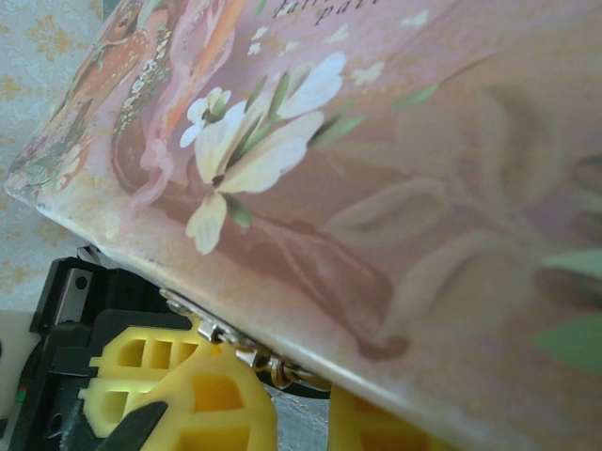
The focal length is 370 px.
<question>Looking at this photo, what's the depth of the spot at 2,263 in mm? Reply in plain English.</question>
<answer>The spot at 2,263 appears at a camera distance of 553 mm.</answer>
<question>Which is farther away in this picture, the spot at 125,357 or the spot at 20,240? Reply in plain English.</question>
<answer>In this photo, of the spot at 125,357 and the spot at 20,240, the more distant one is the spot at 20,240.</answer>
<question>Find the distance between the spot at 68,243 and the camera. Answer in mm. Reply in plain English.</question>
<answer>Looking through the camera, the spot at 68,243 is about 611 mm away.</answer>
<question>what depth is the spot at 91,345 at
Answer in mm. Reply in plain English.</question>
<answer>The range from the camera to the spot at 91,345 is 143 mm.</answer>
